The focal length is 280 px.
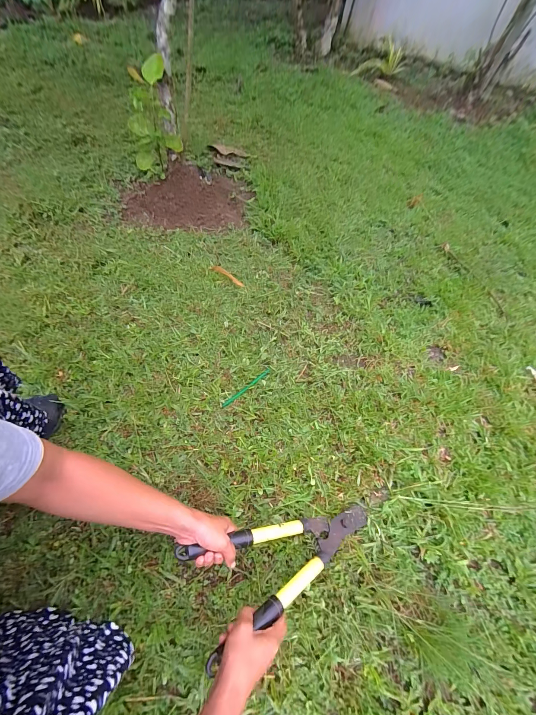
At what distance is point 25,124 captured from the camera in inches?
64.99

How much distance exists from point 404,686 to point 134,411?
0.743 meters

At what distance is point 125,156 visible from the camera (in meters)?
1.488

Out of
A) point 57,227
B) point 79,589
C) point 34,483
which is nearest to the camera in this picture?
point 34,483

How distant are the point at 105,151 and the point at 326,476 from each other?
6.278ft

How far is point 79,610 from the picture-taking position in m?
0.405

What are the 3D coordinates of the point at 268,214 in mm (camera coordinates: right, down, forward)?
(-11, -567, 1224)

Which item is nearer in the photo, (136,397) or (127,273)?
(136,397)

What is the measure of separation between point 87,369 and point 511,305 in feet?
4.724

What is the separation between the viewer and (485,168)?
1.837 m

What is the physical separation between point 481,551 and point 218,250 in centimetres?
114.8

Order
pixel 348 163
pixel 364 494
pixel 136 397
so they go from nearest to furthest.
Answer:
pixel 364 494 < pixel 136 397 < pixel 348 163

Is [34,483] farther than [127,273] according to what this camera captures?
No

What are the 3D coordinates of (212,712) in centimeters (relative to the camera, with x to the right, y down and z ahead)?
(-6.4, 40.5, 26.8)

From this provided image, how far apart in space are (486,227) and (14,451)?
1867 mm

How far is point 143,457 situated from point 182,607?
30.0 centimetres

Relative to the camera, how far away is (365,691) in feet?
1.386

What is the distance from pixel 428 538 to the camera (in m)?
0.589

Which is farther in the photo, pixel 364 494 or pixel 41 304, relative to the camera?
pixel 41 304

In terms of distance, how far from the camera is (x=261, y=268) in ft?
3.517

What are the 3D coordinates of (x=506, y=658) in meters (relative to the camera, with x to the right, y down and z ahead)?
(0.429, 0.549, 0.481)

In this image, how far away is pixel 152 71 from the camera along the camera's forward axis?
1.061 m

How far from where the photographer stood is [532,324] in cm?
106.5
